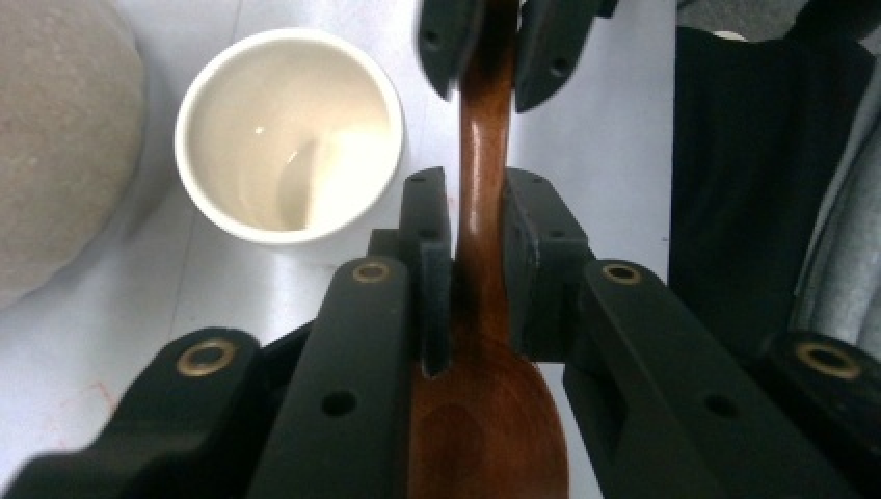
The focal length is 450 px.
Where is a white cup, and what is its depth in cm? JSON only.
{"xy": [289, 132], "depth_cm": 17.2}
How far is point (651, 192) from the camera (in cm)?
19.2
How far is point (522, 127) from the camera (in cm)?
19.7
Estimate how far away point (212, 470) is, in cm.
4.7
